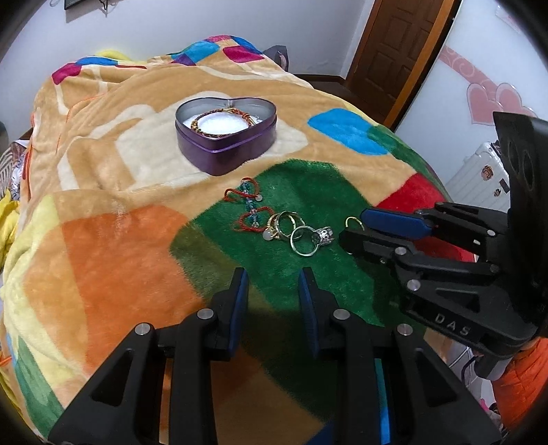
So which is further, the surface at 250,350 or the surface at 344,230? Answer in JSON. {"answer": "surface at 344,230"}
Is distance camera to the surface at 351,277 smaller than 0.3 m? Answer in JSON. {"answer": true}
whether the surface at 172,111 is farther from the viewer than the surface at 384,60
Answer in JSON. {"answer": false}
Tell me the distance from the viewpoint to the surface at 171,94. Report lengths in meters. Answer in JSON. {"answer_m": 0.219}
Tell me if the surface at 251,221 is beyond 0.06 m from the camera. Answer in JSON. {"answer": true}
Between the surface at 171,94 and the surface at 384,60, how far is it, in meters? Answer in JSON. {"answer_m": 1.953}
